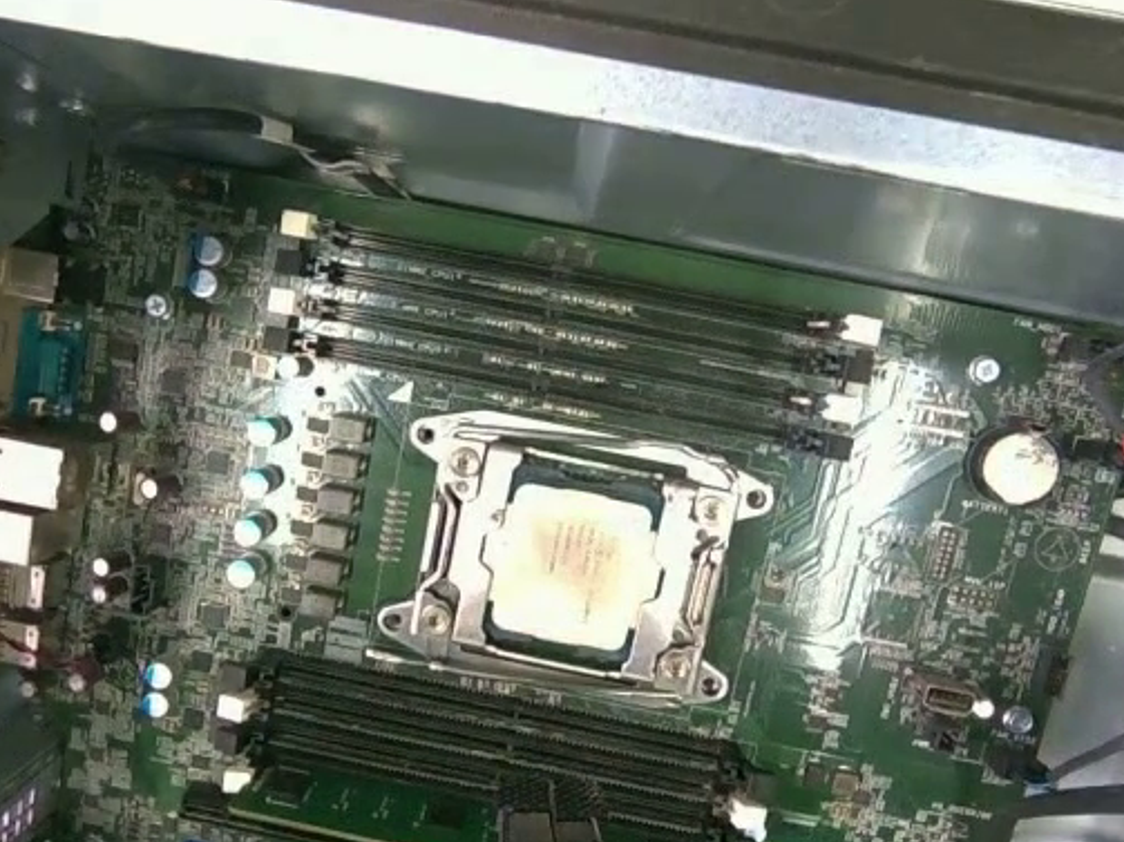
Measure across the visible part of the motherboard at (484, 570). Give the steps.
Actual size ≈ 28.7 cm
Endpoints: (45, 498), (1066, 666)
Apparent size = sqrt((1066 - 45)^2 + (666 - 498)^2) = 1035 px
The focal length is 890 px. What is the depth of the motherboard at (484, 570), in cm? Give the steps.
Depth = focal length * actual size / apparent size = 890 * 28.7 / 1035 = 24.7 cm
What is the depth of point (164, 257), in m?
0.253
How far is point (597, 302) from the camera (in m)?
0.245
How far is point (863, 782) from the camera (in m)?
0.261
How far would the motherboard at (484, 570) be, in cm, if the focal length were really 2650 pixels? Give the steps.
Depth = focal length * actual size / apparent size = 2650 * 28.7 / 1035 = 73.5 cm
